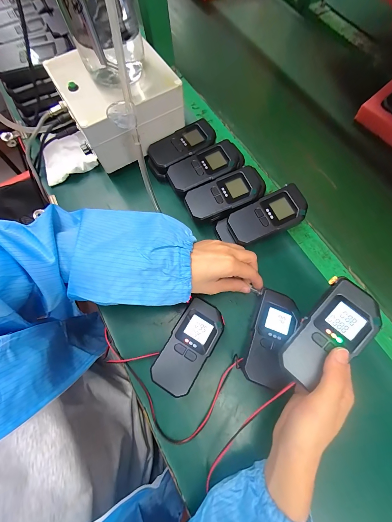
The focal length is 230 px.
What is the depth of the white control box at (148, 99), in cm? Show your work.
Edges: (73, 50), (135, 160)
Real size ≈ 20.4 cm
Apparent size = √((135 - 73)² + (160 - 50)²) = 126 px
Depth = focal length × real size / apparent size = 230 × 20.4 / 126 = 37.2 cm
